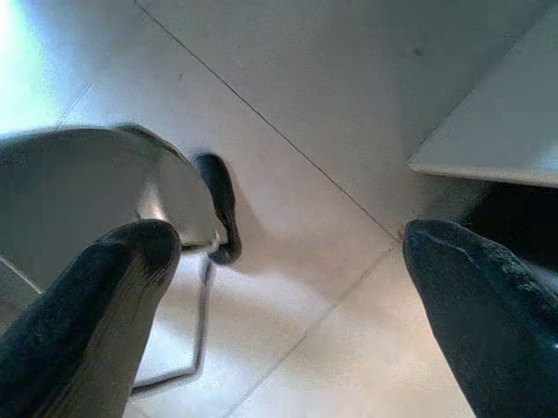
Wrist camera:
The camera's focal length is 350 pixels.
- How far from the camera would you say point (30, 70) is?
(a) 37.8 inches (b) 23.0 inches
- b
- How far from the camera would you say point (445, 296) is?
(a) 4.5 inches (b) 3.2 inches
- b
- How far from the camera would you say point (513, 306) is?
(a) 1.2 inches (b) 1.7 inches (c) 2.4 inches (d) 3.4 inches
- c
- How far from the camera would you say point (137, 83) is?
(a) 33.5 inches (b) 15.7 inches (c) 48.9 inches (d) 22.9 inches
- d
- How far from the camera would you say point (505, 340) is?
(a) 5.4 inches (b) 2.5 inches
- b
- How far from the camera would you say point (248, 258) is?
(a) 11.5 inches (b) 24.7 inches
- b
